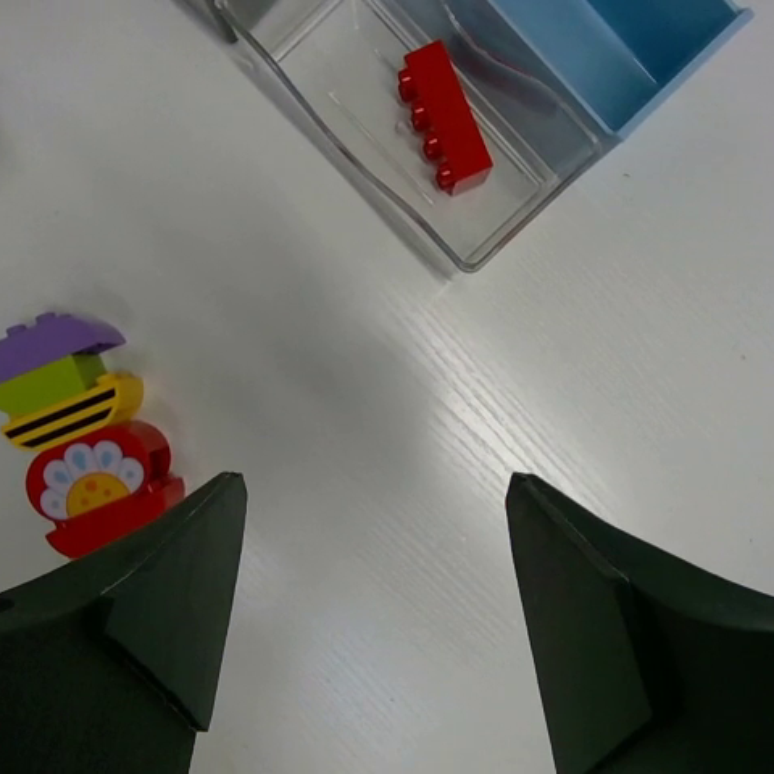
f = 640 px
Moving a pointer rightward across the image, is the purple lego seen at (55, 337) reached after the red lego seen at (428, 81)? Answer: no
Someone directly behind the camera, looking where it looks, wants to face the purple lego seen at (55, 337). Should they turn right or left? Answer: left
